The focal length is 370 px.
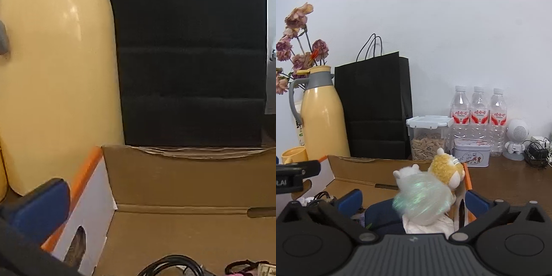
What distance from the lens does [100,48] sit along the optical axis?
0.352 metres

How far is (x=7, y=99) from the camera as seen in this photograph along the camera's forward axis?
13.49 inches

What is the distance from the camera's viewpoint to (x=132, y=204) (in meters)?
0.354

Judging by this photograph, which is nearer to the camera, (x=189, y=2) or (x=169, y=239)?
(x=169, y=239)

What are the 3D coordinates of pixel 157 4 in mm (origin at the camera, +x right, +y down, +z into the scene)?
(21, -159, 428)

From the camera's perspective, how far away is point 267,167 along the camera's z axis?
31.4cm

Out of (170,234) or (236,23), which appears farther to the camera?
(236,23)

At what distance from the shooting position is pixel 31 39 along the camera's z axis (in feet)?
1.027

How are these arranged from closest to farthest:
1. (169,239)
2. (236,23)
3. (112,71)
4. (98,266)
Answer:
(98,266)
(169,239)
(112,71)
(236,23)

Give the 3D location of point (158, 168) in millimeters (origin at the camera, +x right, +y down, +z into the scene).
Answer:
(18, 27, 332)

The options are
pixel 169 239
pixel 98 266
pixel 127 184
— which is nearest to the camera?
pixel 98 266

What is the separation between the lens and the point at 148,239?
1.053ft

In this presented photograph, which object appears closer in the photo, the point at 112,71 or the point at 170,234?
the point at 170,234

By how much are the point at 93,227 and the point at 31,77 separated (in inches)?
5.62

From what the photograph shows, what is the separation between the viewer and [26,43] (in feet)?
1.029

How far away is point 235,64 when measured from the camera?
432 mm

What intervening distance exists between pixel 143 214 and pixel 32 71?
166 mm

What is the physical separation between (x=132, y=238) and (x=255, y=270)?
115 millimetres

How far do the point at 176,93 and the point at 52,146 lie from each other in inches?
7.16

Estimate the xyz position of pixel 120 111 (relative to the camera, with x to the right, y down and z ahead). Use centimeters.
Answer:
(-1.9, -2.9, 40.4)

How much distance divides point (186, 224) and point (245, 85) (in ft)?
0.652

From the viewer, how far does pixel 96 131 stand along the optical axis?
0.370 meters

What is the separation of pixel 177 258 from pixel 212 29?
0.284 m
